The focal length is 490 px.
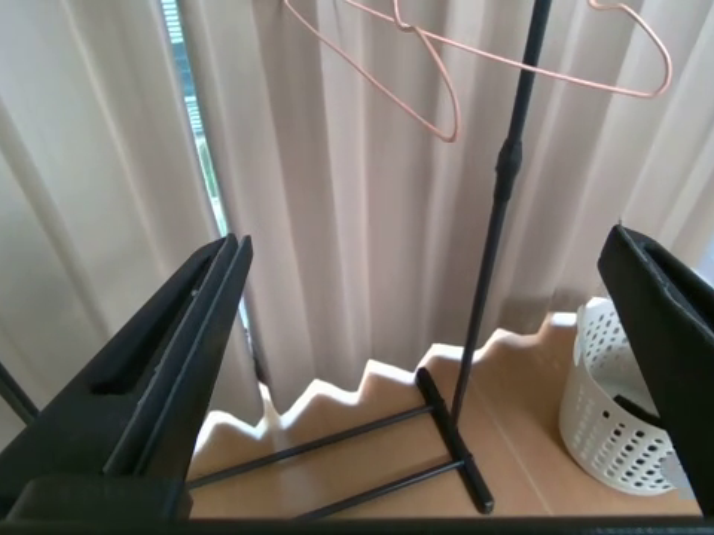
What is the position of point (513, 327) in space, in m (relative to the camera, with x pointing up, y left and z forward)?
(-0.180, -0.473, 1.434)

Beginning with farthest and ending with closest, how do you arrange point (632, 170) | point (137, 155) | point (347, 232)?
point (632, 170), point (347, 232), point (137, 155)

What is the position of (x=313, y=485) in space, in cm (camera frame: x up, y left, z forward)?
(-51.8, 10.2, 116.3)

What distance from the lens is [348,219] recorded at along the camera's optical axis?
3.100 feet

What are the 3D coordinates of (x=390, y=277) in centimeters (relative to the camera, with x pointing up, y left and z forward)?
(-2.2, -8.0, 113.6)

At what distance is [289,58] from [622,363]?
1146 millimetres

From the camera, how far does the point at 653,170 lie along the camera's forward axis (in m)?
1.138

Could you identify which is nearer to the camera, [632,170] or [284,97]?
[284,97]

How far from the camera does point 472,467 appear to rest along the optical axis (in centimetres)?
114.9

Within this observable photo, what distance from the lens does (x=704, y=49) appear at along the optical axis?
36.46 inches

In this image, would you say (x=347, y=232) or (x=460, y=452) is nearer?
(x=347, y=232)

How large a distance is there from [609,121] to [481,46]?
13.67 inches

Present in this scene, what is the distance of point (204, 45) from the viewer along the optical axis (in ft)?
2.099

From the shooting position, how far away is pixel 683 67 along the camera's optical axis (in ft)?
3.080

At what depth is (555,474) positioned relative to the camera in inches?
45.62

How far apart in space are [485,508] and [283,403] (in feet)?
1.776

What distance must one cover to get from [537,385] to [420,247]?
0.618 meters

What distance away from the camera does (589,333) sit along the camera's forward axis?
3.845 feet

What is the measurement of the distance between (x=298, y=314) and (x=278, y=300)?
0.100m

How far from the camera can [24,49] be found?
609 mm

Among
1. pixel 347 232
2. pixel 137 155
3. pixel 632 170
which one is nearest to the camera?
pixel 137 155

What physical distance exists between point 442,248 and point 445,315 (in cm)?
28.6
